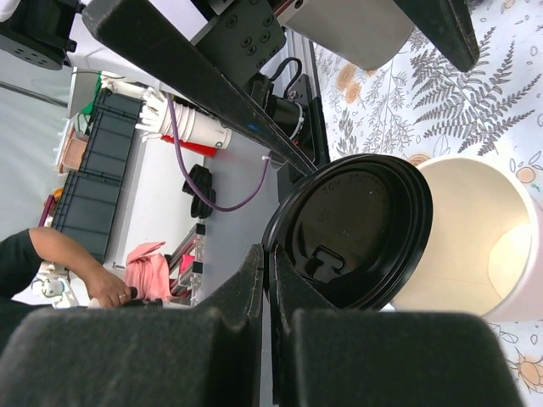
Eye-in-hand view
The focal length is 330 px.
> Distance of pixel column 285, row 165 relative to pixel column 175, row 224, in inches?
~80in
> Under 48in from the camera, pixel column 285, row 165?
yes
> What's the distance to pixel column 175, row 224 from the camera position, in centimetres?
~247cm
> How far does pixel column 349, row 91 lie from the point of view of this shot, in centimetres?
~46cm
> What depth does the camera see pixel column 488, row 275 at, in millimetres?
~243mm
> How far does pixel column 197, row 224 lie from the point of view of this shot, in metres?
~0.91m
